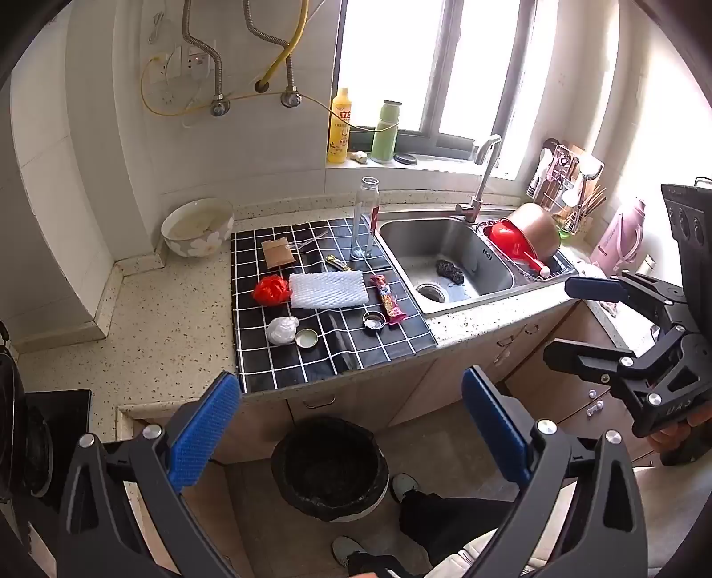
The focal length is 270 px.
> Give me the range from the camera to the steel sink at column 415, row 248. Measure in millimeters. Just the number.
943
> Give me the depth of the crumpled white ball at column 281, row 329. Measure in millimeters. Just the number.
449
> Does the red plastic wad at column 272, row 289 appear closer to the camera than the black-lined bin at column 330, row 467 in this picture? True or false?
true
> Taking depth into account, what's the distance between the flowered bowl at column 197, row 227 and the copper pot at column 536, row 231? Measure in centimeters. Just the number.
101.9
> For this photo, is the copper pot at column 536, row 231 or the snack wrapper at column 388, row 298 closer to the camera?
snack wrapper
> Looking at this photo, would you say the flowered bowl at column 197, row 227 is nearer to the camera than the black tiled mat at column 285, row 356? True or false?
false
